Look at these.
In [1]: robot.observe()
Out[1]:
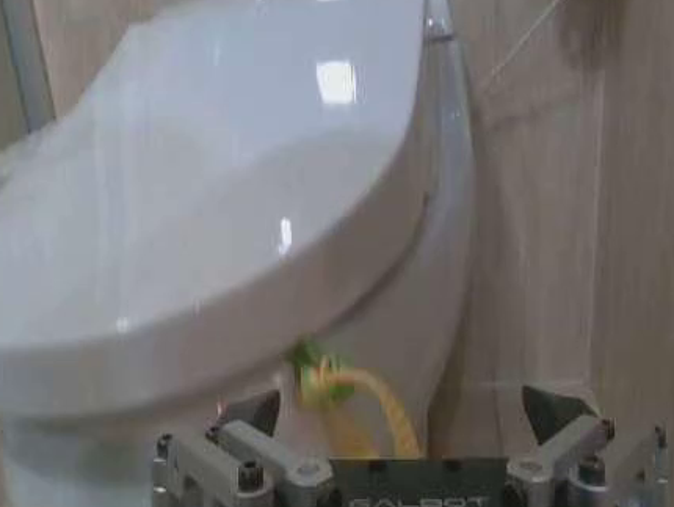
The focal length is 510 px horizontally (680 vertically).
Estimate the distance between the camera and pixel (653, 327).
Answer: 25.7 in
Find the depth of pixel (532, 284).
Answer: 33.3 in
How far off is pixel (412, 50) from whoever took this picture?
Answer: 19.6 in
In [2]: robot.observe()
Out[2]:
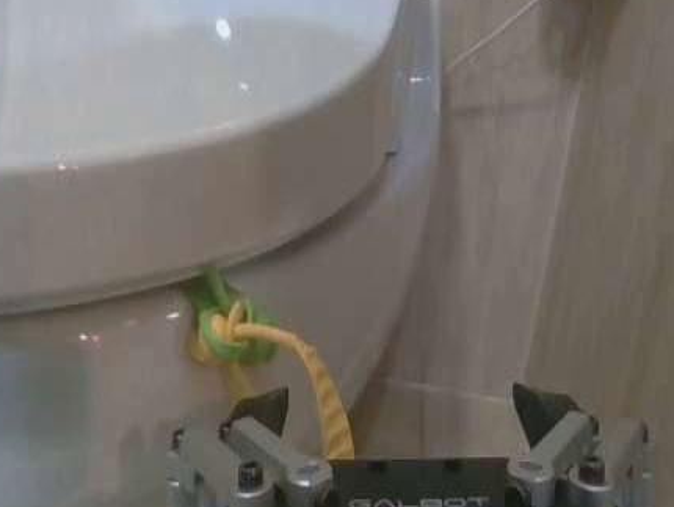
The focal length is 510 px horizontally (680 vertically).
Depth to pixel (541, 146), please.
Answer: 29.3 in
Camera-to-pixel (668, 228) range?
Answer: 19.9 in
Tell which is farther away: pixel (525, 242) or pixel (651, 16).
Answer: pixel (525, 242)
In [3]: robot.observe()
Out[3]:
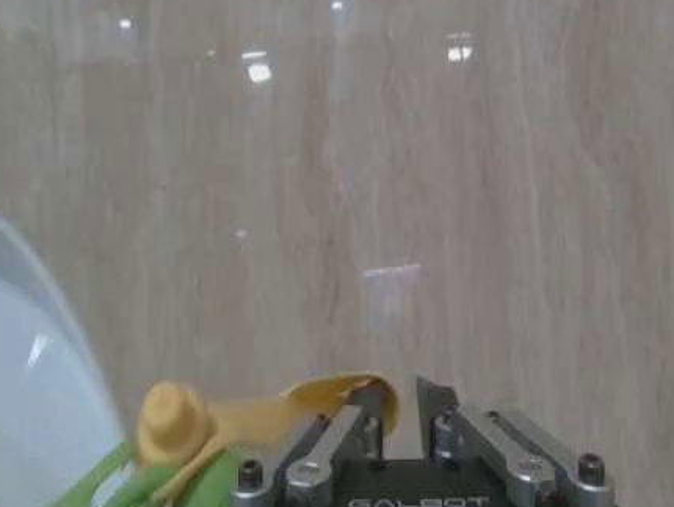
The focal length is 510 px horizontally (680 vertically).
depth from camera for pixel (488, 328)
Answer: 12.9 in
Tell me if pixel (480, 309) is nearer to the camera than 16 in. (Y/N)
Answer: Y
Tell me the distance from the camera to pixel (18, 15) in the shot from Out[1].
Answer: 38.7 in
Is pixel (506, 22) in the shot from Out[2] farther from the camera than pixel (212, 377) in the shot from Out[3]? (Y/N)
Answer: Y
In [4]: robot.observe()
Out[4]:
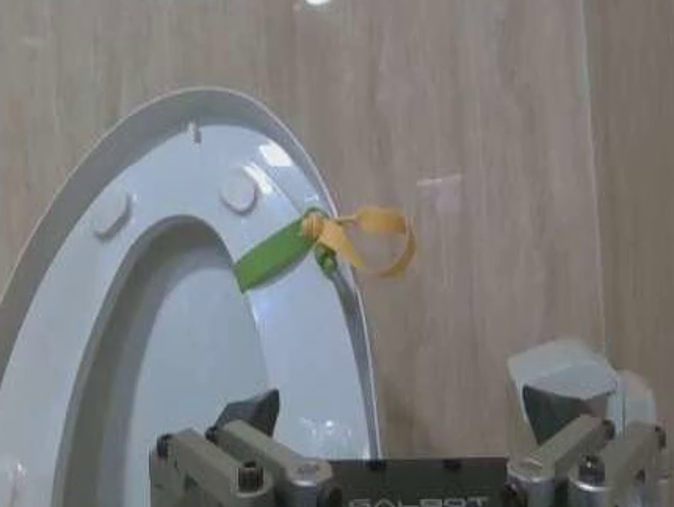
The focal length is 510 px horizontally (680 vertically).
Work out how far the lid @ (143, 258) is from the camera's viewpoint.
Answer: 20.1 in
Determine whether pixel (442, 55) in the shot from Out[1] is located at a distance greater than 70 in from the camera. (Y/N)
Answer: N
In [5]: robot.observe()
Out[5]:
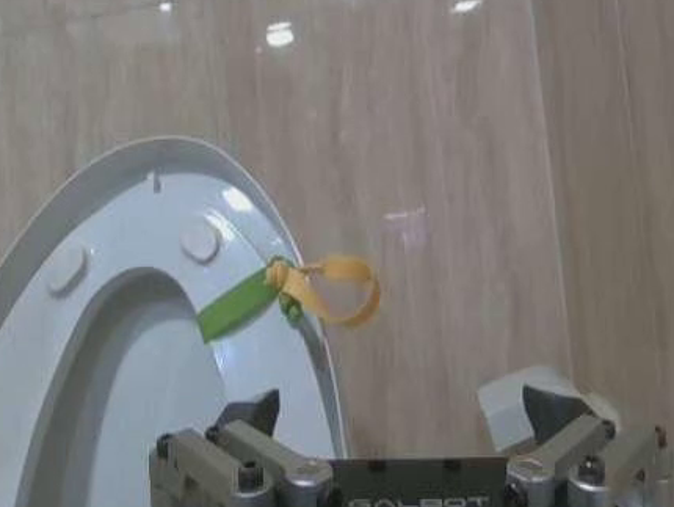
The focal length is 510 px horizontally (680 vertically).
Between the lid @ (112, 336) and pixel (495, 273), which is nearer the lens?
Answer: the lid @ (112, 336)
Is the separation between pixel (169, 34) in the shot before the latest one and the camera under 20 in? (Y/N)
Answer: N
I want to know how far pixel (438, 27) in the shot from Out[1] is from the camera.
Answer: 26.7 in
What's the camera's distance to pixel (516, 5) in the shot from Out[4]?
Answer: 26.9 in
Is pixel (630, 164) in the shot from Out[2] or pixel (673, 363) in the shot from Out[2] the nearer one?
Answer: pixel (673, 363) in the shot from Out[2]
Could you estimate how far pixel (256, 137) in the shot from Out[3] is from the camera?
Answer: 13.9 in
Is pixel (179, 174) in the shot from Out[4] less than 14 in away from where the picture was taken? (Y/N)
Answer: N
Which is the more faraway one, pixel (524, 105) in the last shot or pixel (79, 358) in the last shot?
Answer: pixel (524, 105) in the last shot
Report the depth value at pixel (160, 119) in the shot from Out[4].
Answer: 21.3 in
